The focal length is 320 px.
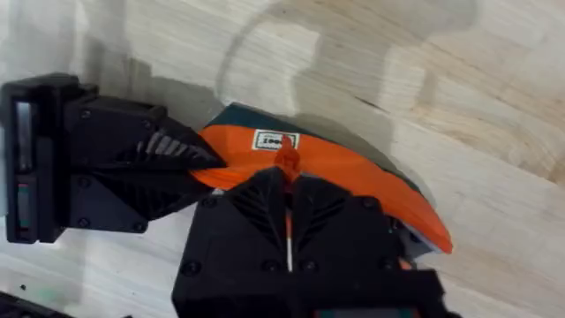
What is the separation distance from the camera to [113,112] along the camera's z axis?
196 millimetres

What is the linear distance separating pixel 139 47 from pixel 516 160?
14.15 inches

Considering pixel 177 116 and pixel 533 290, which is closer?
pixel 177 116

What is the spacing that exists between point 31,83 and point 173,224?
0.199 metres

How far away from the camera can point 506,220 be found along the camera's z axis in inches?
12.56

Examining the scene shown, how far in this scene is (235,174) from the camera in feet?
0.785

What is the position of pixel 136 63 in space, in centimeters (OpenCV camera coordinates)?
(-13.6, -8.3, 29.3)

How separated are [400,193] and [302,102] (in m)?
0.120

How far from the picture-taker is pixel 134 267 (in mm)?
366

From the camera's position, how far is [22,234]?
20.0 cm

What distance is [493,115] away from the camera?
0.288 meters

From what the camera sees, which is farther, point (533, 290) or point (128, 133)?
point (533, 290)

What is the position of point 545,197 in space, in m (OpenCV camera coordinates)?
(0.248, 0.041, 0.309)

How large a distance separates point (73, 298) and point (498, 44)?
1.708 ft

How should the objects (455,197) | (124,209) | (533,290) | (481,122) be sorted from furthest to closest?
(533,290), (455,197), (481,122), (124,209)

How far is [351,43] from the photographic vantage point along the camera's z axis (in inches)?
10.87

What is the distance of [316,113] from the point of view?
29.7 centimetres

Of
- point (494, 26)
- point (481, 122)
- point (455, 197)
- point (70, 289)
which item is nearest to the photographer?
point (494, 26)

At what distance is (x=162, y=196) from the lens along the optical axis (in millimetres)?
231

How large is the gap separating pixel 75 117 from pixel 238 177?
0.109m

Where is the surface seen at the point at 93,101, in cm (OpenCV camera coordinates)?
(-12.3, -3.4, 20.6)

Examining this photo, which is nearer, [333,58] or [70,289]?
[333,58]

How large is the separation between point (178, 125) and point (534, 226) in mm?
347
